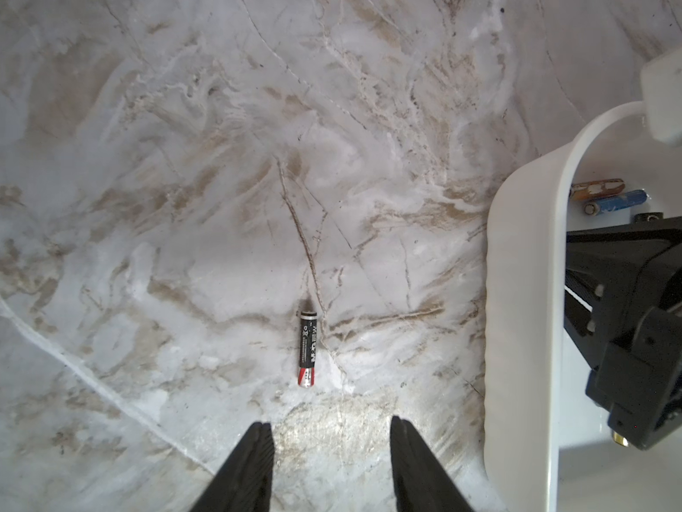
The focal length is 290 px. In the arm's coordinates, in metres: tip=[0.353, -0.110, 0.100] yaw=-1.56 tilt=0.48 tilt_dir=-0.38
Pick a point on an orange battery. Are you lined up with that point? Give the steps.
Orange battery: pixel (610, 186)
Going straight down, the gripper lands at: (307, 357)
Error right in the picture ~ 0.210 m
Error up in the picture ~ 0.101 m
Picture right, in the arm's axes = (cos(yaw), sin(yaw)) = (cos(-1.56), sin(-1.56)) = (0.011, -1.000)
Picture up, in the arm's axes = (-sin(yaw), cos(yaw)) = (1.000, 0.011)
Move = error right * picture right + error up * picture up = 0.210 * (0.011, -1.000) + 0.101 * (1.000, 0.011) = (0.103, -0.209) m
Goal = tip + move = (0.353, -0.110) + (0.103, -0.209) = (0.456, -0.319) m
Length of the move = sqrt(0.103**2 + (-0.209)**2) = 0.233 m
Lined up (within 0.02 m)? 0.233 >= 0.02, so no
